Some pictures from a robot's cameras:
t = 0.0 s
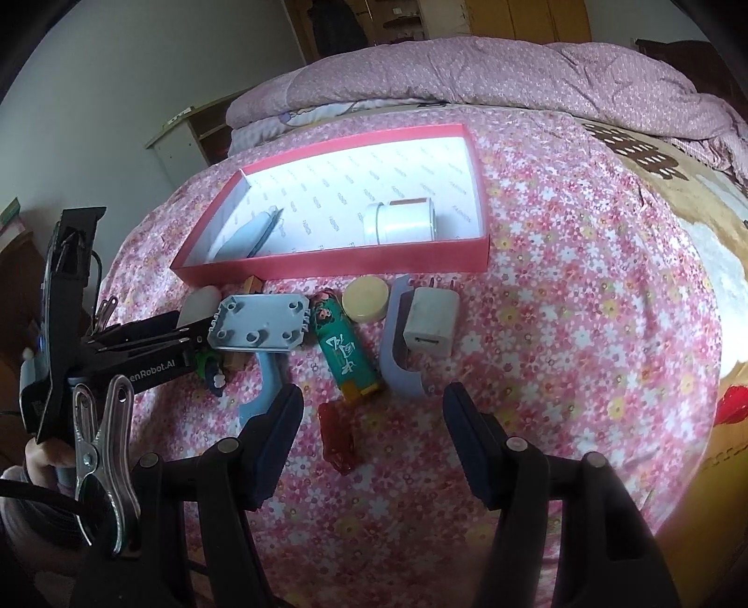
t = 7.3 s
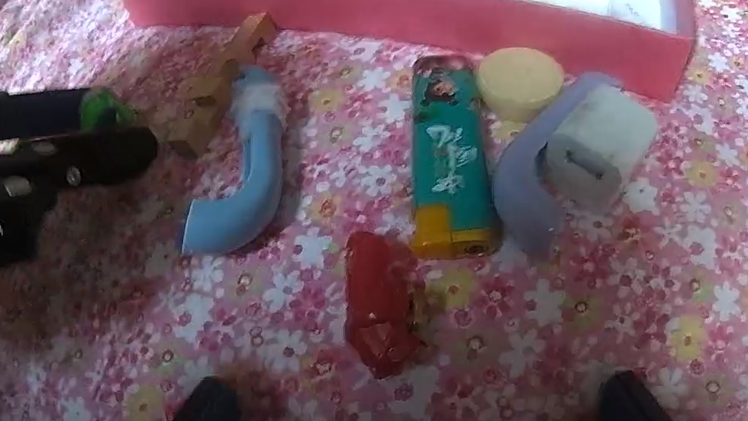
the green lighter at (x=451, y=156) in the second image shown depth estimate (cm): 13.9
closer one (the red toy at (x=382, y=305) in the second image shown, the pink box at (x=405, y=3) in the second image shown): red toy
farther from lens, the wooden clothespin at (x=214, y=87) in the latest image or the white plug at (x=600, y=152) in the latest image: wooden clothespin
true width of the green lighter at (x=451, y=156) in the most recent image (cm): 2.2
